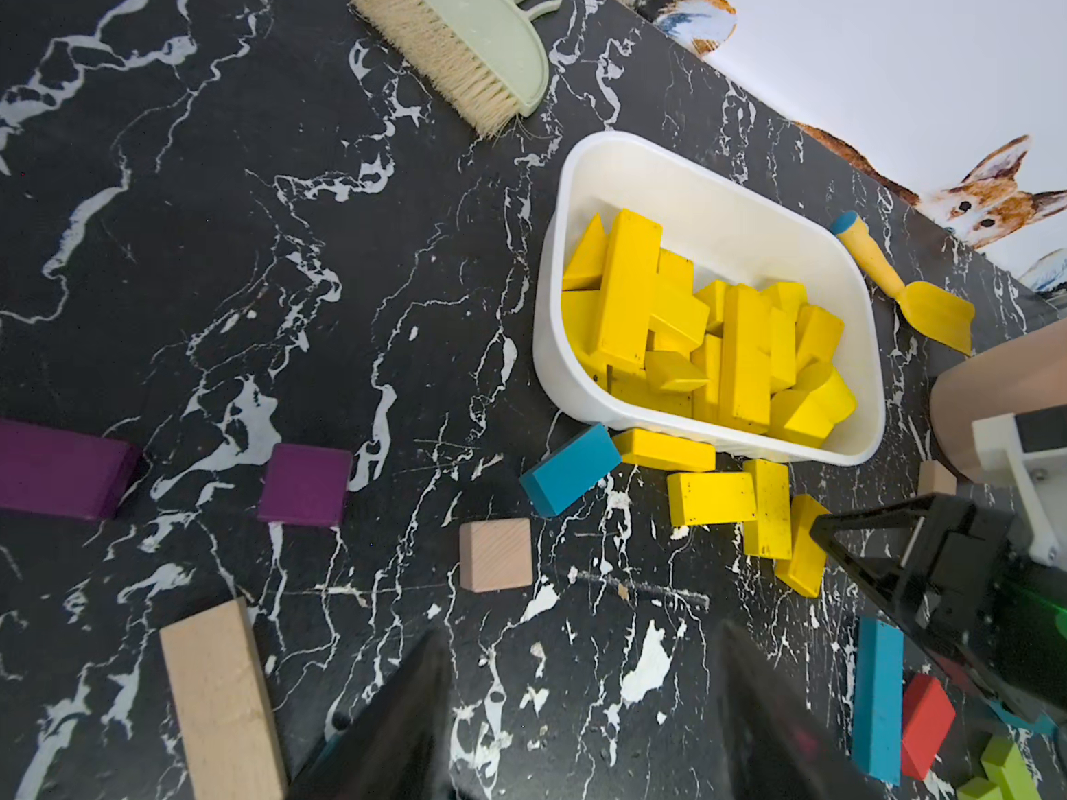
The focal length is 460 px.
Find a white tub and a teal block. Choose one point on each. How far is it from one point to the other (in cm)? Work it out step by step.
White tub: pixel (749, 242), depth ≈ 33.9 cm
Teal block: pixel (571, 471), depth ≈ 24.5 cm
Gap in the image plane ≈ 19.1 cm
Depth gap = 33.9 - 24.5 = 9.4 cm
Distance = sqrt(gap in the image plane^2 + depth gap^2) = sqrt(19.1^2 + 9.4^2) = 21.3 cm
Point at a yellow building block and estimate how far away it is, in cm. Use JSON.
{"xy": [708, 497], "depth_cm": 29.1}
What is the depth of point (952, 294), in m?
0.479
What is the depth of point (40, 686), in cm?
16.5
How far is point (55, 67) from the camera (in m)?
0.215
